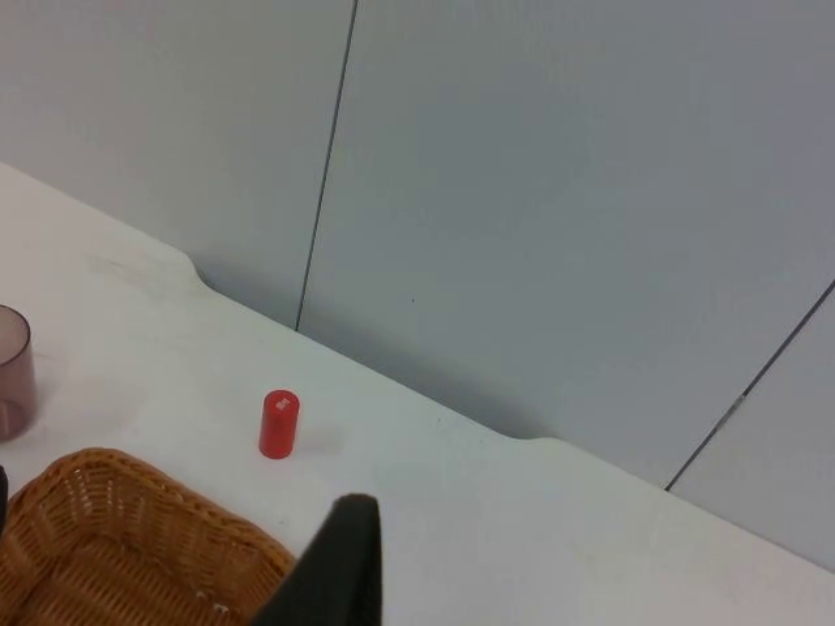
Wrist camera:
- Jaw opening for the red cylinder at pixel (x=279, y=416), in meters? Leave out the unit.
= 0.027
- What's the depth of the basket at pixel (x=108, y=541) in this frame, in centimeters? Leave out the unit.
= 59.2
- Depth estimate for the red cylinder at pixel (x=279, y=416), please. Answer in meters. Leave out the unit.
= 0.637
